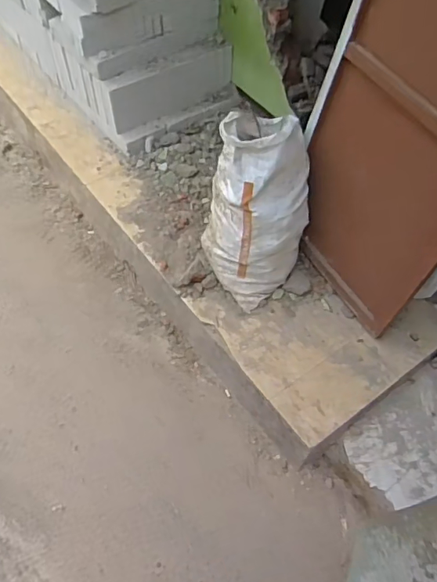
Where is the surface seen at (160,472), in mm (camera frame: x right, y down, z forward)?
(-176, 556, 1475)

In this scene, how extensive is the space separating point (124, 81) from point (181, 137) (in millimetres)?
294

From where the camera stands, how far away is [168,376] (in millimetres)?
1669

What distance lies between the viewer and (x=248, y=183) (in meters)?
1.426

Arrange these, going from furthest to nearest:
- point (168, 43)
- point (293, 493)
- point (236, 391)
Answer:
point (168, 43) > point (236, 391) > point (293, 493)

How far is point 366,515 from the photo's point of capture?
4.600 feet

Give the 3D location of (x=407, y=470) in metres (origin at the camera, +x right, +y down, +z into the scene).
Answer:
(0.569, 0.541, 1.426)

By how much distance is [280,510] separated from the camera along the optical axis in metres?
1.426

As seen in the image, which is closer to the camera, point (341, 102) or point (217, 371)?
point (341, 102)

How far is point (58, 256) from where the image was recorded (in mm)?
1954

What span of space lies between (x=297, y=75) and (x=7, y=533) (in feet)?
6.109

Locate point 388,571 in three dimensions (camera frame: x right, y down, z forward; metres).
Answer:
(0.341, 0.564, 0.939)

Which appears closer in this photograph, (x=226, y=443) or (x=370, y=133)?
(x=370, y=133)

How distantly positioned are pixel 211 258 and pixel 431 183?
0.716 meters

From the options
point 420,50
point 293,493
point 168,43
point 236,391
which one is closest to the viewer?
point 420,50

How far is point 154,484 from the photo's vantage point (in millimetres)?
1456

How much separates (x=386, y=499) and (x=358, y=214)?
33.05 inches

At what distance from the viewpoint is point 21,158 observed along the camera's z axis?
2.249 meters

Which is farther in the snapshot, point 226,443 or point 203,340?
point 203,340

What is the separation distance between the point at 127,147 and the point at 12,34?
90.9 cm

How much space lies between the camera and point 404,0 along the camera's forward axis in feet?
4.296

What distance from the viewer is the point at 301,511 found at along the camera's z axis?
56.02 inches

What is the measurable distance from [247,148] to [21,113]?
4.337 feet
